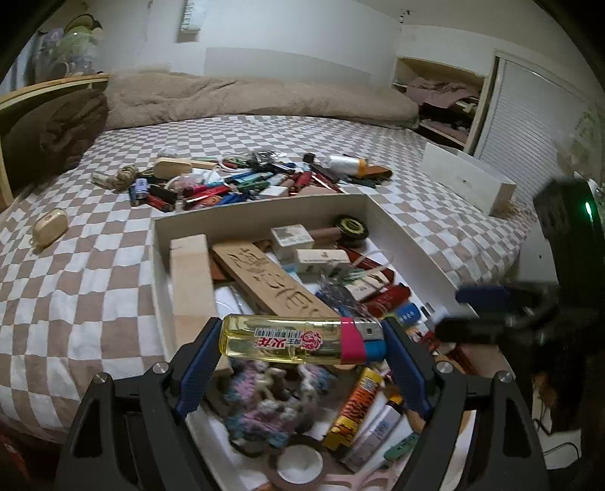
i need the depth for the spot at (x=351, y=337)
approximately 0.101 m
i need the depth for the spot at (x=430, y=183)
approximately 0.586 m
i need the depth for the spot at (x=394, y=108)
approximately 1.152 m
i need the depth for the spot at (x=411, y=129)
approximately 1.290 m
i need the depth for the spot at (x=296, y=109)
approximately 0.995 m
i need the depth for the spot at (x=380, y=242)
approximately 0.292 m
